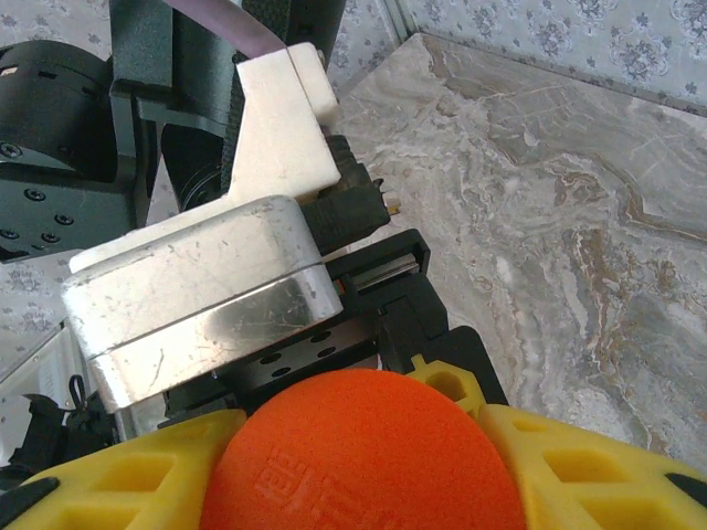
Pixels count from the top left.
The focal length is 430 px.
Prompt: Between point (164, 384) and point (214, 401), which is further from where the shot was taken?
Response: Point (214, 401).

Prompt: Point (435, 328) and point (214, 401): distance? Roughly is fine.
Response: 68 mm.

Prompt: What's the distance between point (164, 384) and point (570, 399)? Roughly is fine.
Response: 372 mm.

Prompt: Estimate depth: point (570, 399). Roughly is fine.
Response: 358 mm.

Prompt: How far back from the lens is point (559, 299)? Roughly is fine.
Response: 405 mm.

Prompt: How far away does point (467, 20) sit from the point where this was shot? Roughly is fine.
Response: 643 mm.

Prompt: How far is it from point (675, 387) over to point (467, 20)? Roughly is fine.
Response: 564 mm.

